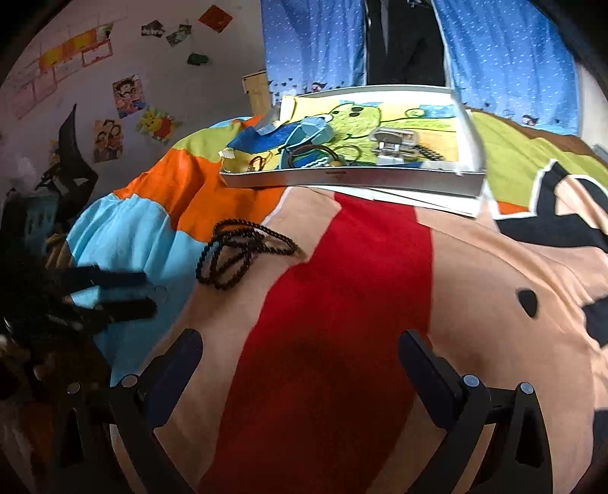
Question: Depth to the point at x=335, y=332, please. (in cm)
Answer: Around 14.6 centimetres.

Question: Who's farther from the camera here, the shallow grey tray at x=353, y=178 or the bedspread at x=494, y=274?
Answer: The shallow grey tray.

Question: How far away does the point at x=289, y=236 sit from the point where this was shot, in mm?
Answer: Around 255 millimetres.

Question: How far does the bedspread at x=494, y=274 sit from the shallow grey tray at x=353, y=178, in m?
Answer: Around 0.178 metres.

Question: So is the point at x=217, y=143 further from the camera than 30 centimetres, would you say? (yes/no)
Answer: Yes.

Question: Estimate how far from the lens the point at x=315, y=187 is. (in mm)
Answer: Around 284 millimetres.

